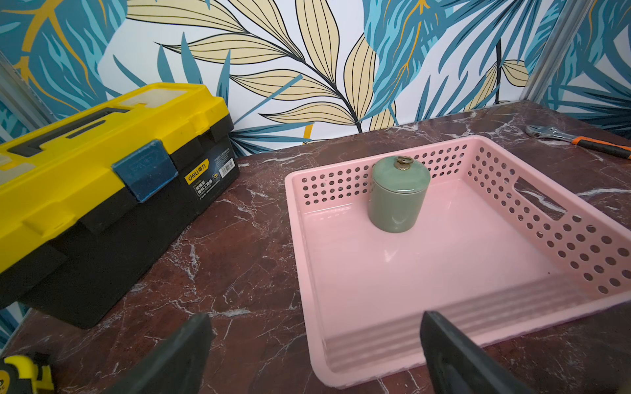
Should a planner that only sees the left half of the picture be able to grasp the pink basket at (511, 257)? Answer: No
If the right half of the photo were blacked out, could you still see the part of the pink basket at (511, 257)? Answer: No
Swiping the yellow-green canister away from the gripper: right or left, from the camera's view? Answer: Right
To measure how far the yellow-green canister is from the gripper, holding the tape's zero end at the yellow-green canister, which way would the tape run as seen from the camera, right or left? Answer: Left
